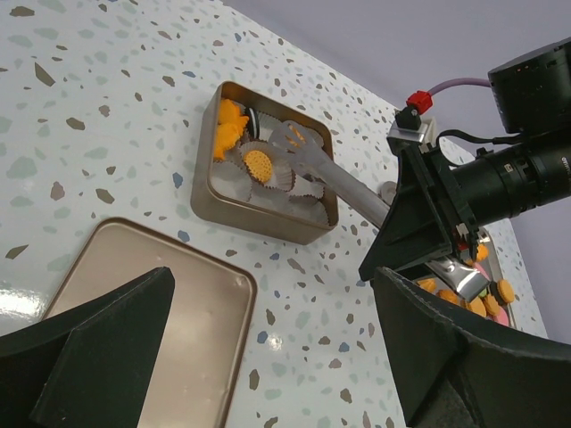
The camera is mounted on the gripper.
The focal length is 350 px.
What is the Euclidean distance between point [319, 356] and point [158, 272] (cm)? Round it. 34 centimeters
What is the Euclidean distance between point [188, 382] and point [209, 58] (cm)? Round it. 46 centimeters
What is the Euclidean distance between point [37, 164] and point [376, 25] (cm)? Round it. 63 centimeters
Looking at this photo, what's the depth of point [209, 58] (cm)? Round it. 54 centimeters
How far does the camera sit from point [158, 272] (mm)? 134 millimeters
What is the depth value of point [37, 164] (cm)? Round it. 34 centimeters
